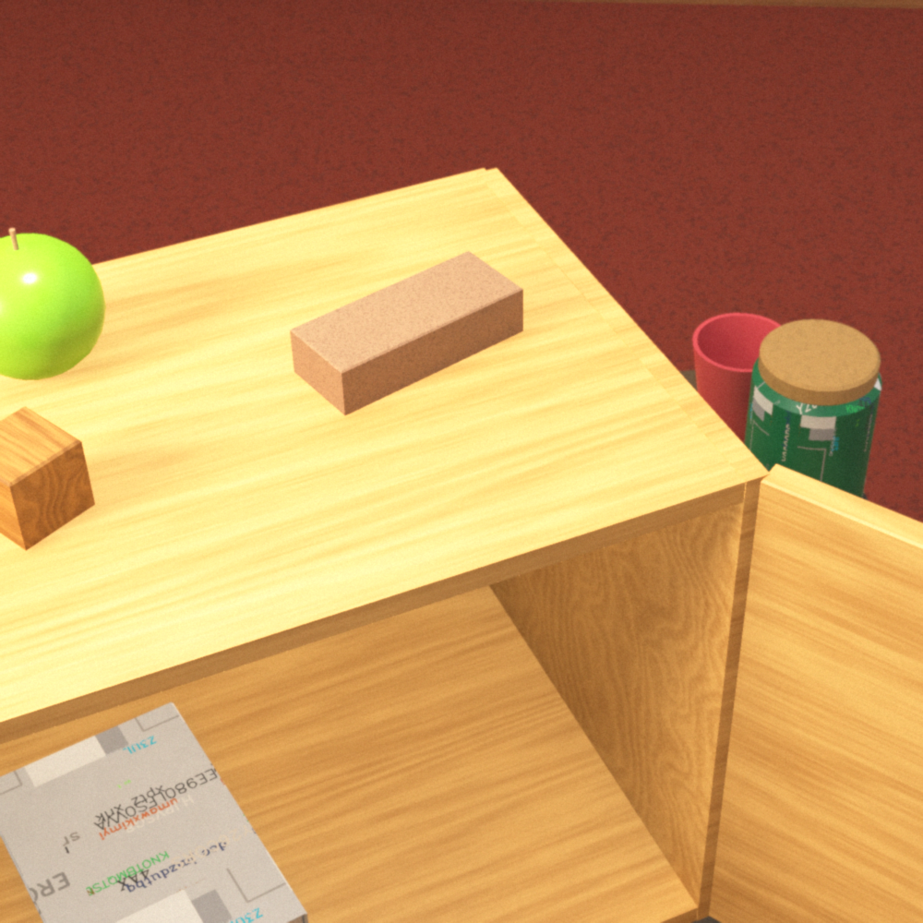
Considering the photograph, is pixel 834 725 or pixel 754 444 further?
pixel 754 444

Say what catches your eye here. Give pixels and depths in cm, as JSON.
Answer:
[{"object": "block", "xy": [40, 478], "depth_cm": 69.0}]

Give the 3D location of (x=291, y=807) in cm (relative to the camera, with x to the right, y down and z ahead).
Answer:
(-9.7, 19.7, 97.9)

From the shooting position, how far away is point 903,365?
8.423 feet

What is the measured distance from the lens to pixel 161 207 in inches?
116.35

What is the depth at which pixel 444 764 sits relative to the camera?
1.00m

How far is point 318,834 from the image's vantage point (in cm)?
96.4

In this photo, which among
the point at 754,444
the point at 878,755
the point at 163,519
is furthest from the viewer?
the point at 754,444

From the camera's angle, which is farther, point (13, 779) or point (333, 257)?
point (13, 779)

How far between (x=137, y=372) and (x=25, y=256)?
0.245 ft

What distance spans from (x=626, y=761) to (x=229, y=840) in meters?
0.23

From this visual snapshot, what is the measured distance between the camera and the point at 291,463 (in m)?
0.74

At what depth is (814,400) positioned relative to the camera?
1078 mm

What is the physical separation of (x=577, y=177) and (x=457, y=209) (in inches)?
84.46

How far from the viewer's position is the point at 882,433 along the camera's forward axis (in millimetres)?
2448

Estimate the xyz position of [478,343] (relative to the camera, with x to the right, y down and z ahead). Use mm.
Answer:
(8, -54, 795)

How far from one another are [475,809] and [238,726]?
155 mm

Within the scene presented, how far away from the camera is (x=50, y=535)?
710 millimetres
